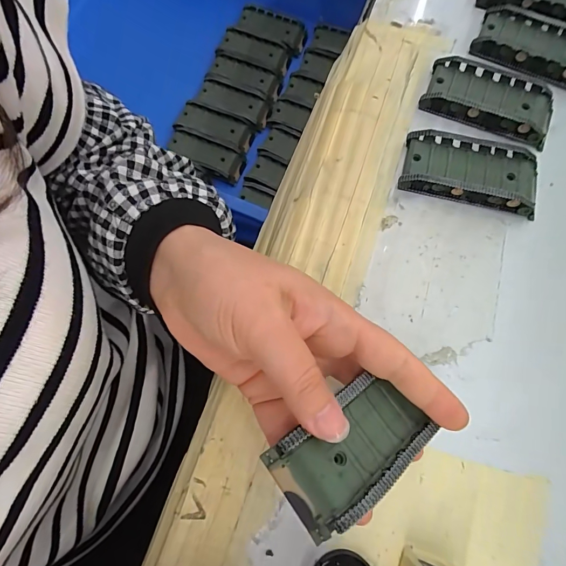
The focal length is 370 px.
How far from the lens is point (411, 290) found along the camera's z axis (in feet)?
0.804

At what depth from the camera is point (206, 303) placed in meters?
0.159

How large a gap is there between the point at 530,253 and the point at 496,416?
0.116m

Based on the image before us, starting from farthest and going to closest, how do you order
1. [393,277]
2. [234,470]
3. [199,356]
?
[393,277], [234,470], [199,356]

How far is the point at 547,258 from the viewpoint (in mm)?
255

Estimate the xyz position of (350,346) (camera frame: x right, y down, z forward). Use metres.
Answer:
(0.032, 0.030, 0.174)

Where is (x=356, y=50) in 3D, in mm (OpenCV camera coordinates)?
(61, -193, 310)

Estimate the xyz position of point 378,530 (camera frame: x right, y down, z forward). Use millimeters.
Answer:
(53, 137, 200)

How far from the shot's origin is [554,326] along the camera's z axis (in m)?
0.240

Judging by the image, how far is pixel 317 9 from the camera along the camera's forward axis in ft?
1.707

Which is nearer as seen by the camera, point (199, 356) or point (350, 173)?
point (199, 356)

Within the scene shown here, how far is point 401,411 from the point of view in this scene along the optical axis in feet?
0.601

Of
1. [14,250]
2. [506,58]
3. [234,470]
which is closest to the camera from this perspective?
[14,250]

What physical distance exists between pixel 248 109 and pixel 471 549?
19.52 inches

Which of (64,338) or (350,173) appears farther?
(350,173)

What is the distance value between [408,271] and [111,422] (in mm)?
249

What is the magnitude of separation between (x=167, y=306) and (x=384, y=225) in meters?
0.158

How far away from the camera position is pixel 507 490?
0.207 metres

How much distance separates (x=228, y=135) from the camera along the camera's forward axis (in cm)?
47.4

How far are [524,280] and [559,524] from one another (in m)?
0.145

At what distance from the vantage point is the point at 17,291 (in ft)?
0.511

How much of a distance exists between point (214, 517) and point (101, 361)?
0.349 feet
